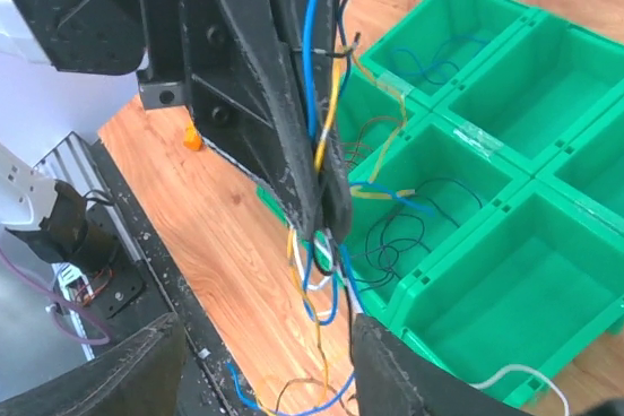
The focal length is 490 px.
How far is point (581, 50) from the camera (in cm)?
47.4
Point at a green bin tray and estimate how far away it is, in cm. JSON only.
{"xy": [543, 279], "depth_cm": 43.6}
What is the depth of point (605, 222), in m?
0.361
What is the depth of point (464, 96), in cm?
46.3
